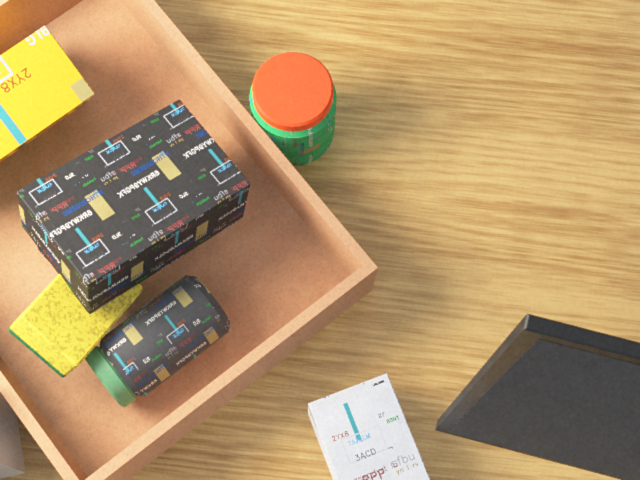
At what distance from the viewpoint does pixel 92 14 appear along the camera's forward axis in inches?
42.23

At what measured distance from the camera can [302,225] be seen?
1015mm

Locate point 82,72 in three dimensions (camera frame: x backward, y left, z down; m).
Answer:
(-1.055, 0.222, -0.157)

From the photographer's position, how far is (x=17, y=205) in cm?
101.7

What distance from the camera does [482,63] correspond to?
42.00 inches

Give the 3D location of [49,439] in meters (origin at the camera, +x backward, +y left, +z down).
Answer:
(-0.886, 0.212, 0.157)

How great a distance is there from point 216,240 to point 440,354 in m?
0.223

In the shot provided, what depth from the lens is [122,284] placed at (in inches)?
35.71

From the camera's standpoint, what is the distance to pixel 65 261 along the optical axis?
877 mm

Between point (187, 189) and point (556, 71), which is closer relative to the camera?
point (187, 189)

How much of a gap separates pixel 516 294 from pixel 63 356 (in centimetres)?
39.5

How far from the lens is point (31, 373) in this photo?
97.3 centimetres

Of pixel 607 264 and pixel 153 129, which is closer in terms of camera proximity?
pixel 153 129

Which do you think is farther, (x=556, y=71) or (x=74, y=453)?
(x=556, y=71)

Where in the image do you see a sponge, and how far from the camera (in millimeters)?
[66,325], 904 millimeters

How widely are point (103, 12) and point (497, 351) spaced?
626 millimetres

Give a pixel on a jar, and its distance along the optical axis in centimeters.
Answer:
(158, 340), 92.2 centimeters

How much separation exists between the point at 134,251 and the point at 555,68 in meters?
0.446

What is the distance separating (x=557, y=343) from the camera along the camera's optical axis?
525mm
